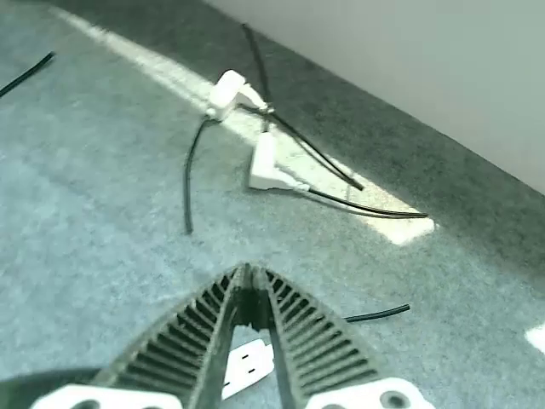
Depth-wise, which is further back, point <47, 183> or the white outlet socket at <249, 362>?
point <47, 183>
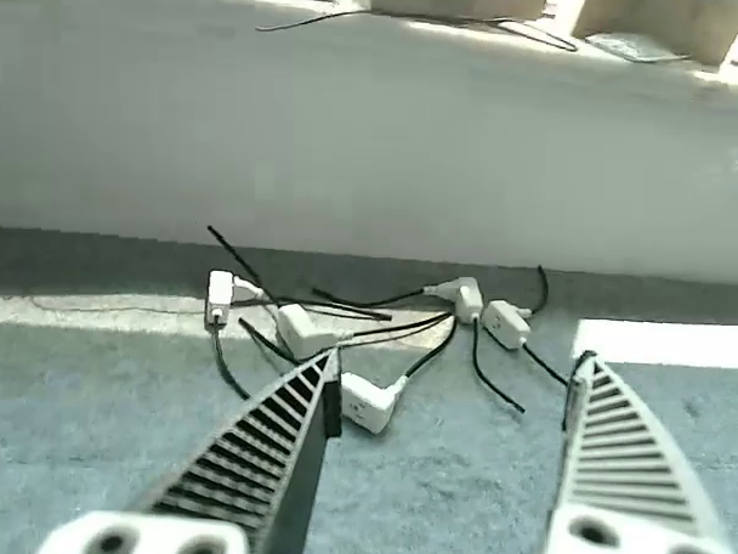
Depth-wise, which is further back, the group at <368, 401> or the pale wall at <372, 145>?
pale wall
